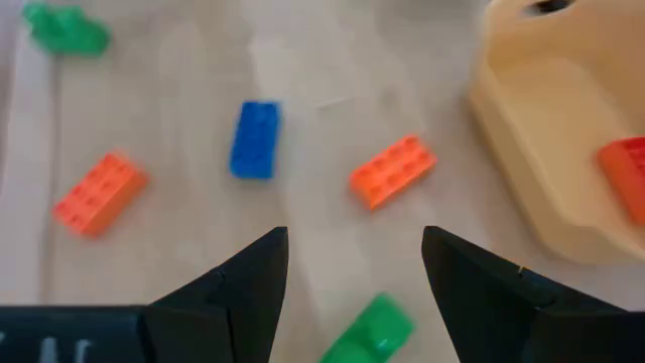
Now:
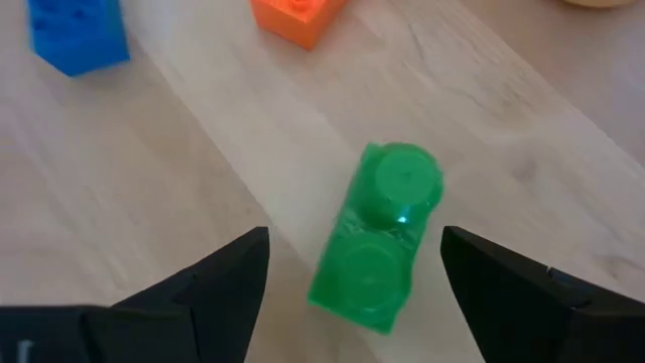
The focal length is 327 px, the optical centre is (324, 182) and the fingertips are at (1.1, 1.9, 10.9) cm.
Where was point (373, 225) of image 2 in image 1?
[362, 344]
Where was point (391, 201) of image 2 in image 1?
[377, 333]
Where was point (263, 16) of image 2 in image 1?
[351, 190]
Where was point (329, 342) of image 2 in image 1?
out of view
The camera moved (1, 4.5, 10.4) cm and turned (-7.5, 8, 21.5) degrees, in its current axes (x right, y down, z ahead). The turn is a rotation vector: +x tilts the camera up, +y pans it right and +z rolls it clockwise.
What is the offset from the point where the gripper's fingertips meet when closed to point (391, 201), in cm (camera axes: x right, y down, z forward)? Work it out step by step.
Match in image 1: (377, 333)
Lens distortion: small
With the camera's turn undone = (377, 333) rotated by (7.5, -8, -21.5) degrees = (371, 263)
Parallax in y = 263 - 201 = 62 px
Pixels from centre = 263 - 182 = 81 px
Depth = (focal length * move down - pixels from centre * move ahead) / parallax = (327 * 4.5 - 81 * 10.4) / 62 = (1471.5 - 842.4) / 62 = 629.1 / 62 = 10.1 cm
Right of the camera = (x - centre x) * depth / focal length = (391 - 324) * 10.1 / 327 = 2.1 cm
Down from the camera = (y - centre y) * depth / focal length = (201 - 182) * 10.1 / 327 = 0.6 cm
Offset = (right, down, depth) - fingertips = (2.1, 0.6, 10.1) - (1.1, 1.9, 10.9) = (1.0, -1.3, -0.8) cm
Is that point where the fingertips would close? maybe
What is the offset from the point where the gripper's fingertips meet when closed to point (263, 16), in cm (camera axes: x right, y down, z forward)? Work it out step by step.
Match in image 1: (351, 190)
Lens distortion: small
With the camera's turn undone = (351, 190) rotated by (7.5, -8, -21.5) degrees = (299, 146)
Parallax in y = 146 - 16 = 130 px
Pixels from centre = 146 - 182 = -36 px
Depth = (focal length * move down - pixels from centre * move ahead) / parallax = (327 * 4.5 - (-36) * 10.4) / 130 = (1471.5 - (-374.4)) / 130 = 1845.9 / 130 = 14.2 cm
Right of the camera = (x - centre x) * depth / focal length = (263 - 324) * 14.2 / 327 = -2.6 cm
Down from the camera = (y - centre y) * depth / focal length = (16 - 182) * 14.2 / 327 = -7.2 cm
Offset = (right, down, depth) - fingertips = (-2.6, -7.2, 14.2) - (1.1, 1.9, 10.9) = (-3.7, -9.1, 3.3) cm
Is that point where the fingertips would close? no
